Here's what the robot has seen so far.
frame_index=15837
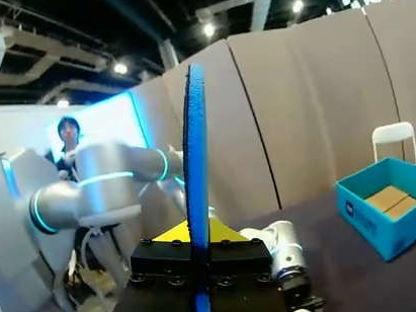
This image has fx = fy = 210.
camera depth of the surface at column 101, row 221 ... 0.37 metres
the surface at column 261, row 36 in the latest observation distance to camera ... 1.58 metres
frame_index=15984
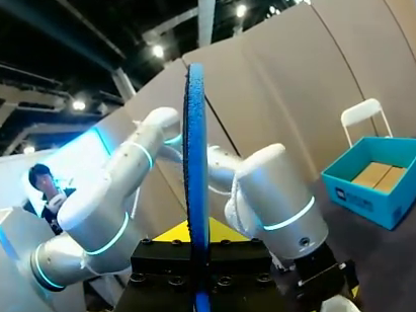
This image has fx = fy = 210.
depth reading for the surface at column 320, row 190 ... 0.91 metres
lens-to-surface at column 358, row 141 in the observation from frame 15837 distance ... 1.64 metres
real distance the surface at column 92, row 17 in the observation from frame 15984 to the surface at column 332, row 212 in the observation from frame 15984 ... 4.93 metres
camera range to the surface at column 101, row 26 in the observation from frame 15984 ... 3.70 metres
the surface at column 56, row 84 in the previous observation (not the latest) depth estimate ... 4.40 metres
